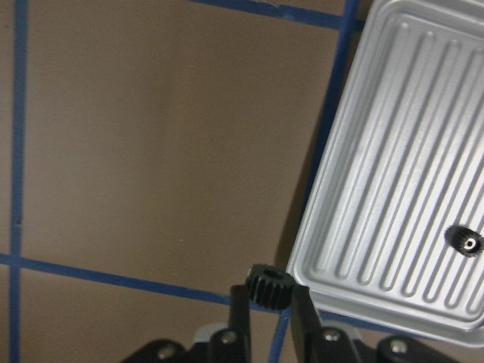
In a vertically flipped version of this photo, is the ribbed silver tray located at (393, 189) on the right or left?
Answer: Right
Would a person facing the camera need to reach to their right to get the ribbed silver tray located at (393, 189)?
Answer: No
